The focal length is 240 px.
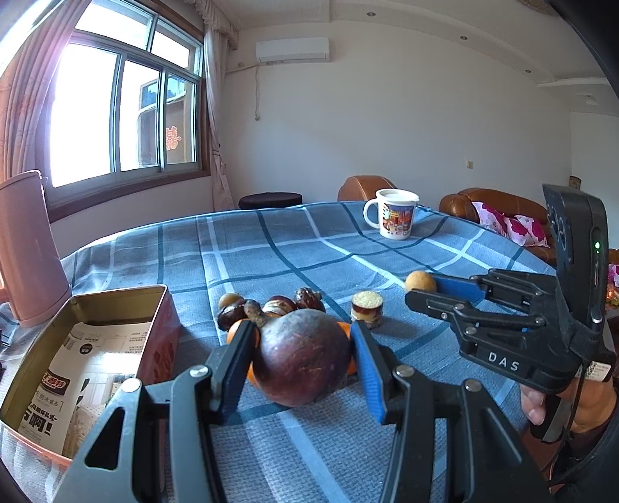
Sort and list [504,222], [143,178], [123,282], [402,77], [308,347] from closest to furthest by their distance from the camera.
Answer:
[308,347], [123,282], [143,178], [504,222], [402,77]

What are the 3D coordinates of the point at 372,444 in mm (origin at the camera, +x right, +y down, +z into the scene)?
(42, 123, 112)

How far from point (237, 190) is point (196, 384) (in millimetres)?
2690

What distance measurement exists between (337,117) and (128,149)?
197.5cm

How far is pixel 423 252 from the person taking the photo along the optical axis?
0.434m

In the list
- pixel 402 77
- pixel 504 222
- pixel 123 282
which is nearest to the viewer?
pixel 123 282

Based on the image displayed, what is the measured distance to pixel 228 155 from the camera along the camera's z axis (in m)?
2.395

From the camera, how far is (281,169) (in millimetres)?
2457

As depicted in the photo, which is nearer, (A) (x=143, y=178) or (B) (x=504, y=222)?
(A) (x=143, y=178)

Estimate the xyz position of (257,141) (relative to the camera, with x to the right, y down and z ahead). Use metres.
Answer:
(-0.548, -1.201, 2.348)

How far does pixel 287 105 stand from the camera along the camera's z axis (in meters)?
2.202

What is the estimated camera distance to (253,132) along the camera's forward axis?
2315mm

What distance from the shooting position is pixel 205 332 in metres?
0.218

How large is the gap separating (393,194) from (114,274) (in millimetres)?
598

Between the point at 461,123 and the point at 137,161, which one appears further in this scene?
the point at 461,123

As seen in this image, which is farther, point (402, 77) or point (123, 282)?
point (402, 77)

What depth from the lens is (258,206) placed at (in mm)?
2060

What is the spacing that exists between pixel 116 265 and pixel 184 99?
7.309 feet

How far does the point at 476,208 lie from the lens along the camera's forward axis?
1.998m

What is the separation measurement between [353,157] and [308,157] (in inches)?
18.53

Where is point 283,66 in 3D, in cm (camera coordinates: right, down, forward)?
(-26.2, -203.9, 202.2)

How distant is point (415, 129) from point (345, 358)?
9.143 feet

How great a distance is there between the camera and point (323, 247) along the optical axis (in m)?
0.448
